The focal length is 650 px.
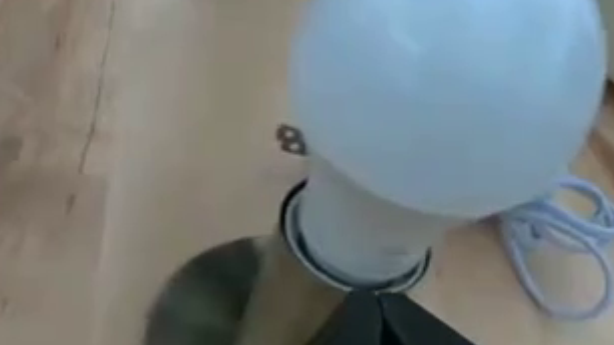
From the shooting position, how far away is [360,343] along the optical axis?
0.082 m

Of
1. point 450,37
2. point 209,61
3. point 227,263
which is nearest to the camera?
point 450,37

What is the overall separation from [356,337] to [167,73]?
254 mm

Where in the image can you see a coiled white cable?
(566,247)

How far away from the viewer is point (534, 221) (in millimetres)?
301

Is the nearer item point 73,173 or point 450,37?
point 450,37

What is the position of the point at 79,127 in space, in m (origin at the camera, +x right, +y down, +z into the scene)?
(-0.095, -0.019, 0.274)

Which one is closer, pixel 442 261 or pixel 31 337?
pixel 31 337

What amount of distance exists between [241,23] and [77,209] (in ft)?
0.534

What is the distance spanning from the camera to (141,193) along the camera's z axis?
0.847 feet

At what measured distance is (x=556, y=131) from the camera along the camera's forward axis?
111 mm

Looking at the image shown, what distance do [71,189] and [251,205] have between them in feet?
0.231

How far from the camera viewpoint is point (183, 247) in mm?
244

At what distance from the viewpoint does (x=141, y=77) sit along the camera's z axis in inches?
12.15

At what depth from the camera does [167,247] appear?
242 millimetres

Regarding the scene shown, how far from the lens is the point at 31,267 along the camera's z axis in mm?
220

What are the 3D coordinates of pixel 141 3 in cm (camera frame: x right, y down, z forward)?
(-8.8, -9.0, 35.2)

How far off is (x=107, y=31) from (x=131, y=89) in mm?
46
